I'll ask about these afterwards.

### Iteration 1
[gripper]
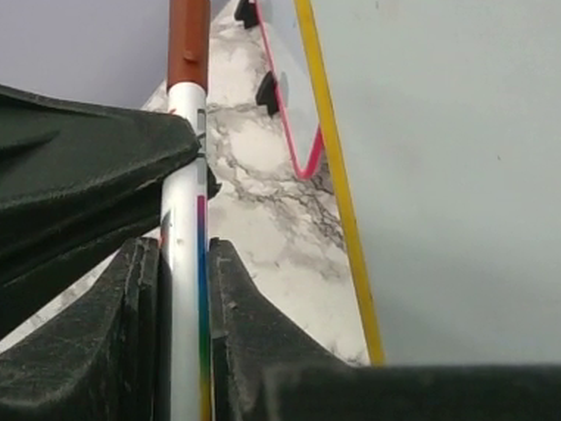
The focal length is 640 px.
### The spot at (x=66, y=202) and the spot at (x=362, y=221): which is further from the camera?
Farther: the spot at (x=362, y=221)

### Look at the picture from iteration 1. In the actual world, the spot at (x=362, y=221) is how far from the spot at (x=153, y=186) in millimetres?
It's about 121 mm.


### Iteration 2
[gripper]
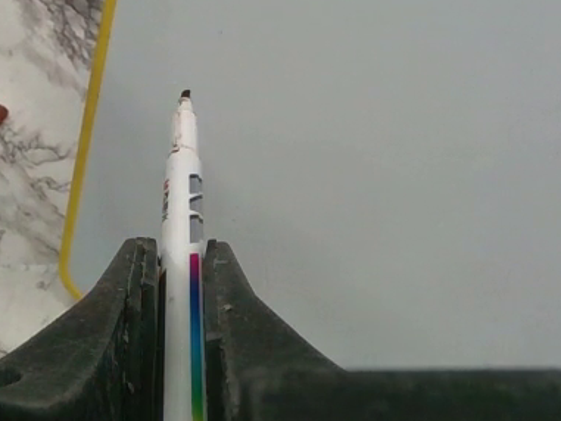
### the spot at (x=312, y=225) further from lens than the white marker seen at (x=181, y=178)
yes

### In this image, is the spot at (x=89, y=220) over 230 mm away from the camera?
yes

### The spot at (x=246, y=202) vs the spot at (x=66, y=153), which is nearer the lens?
That would be the spot at (x=246, y=202).

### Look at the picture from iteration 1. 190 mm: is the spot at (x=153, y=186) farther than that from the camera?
no


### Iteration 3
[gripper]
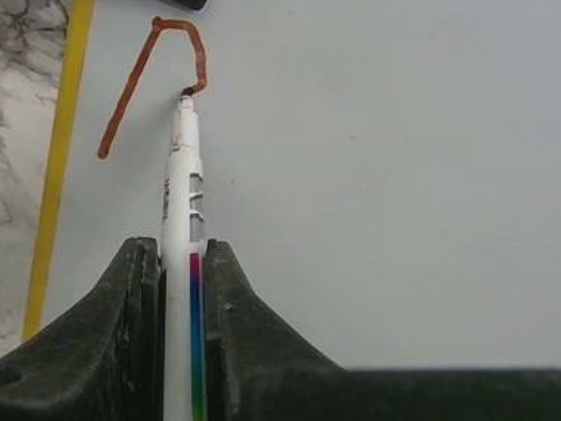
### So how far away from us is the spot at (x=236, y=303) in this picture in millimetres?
Roughly 105 mm from the viewpoint.

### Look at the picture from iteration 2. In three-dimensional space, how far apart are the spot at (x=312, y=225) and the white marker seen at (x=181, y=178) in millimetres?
Roughly 183 mm.

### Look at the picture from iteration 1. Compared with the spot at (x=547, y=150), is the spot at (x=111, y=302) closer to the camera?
yes

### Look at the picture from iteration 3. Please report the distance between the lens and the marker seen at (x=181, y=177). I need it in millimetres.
The marker seen at (x=181, y=177) sits about 156 mm away.

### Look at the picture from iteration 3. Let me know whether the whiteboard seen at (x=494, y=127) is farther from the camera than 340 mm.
no

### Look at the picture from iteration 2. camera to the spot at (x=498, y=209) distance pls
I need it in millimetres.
The camera is 314 mm from the spot at (x=498, y=209).

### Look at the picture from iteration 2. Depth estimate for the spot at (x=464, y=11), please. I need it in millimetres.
278 mm.

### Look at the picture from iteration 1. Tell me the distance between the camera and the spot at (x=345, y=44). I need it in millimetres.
The spot at (x=345, y=44) sits about 229 mm away.

